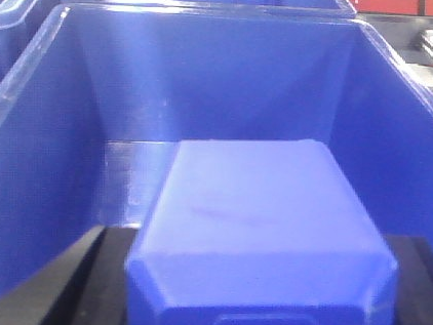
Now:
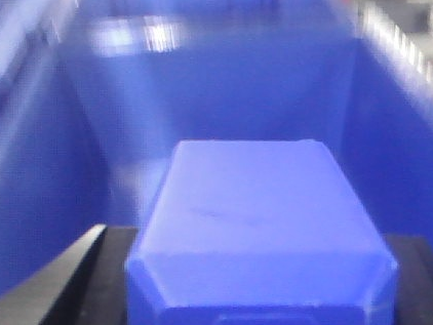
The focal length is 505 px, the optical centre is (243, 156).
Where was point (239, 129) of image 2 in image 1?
[235, 110]
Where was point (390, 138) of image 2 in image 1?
[377, 123]
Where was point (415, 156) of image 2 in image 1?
[399, 135]
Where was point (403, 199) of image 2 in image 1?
[385, 178]
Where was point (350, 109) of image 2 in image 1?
[342, 101]
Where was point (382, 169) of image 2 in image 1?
[367, 153]
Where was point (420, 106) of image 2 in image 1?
[408, 87]
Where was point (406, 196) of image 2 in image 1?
[388, 174]
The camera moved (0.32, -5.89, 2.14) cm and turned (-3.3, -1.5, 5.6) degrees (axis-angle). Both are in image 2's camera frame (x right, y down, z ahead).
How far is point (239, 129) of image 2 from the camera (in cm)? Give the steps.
Match in image 1: (235, 110)
Lens distortion: small
Corrected for the turn = (235, 110) rotated by (3.3, 1.5, -5.6) degrees = (242, 81)
Shift in y = 81 - 129 = -48 px
Pixels from centre = 81 - 156 = -75 px
Depth = (focal length * move down - pixels from centre * move ahead) / shift = (505 * (-5.89) - (-75) * 2.14) / (-48) = (-2974.45 - (-160.5)) / (-48) = -2813.95 / (-48) = 58.6 cm
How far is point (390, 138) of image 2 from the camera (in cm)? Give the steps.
Match in image 1: (377, 123)
Lens distortion: small
Corrected for the turn = (377, 123) rotated by (3.3, 1.5, -5.6) degrees = (387, 80)
Shift in y = 80 - 138 = -58 px
Pixels from centre = 80 - 156 = -76 px
Depth = (focal length * move down - pixels from centre * move ahead) / shift = (505 * (-5.89) - (-76) * 2.14) / (-58) = (-2974.45 - (-162.64)) / (-58) = -2811.81 / (-58) = 48.5 cm
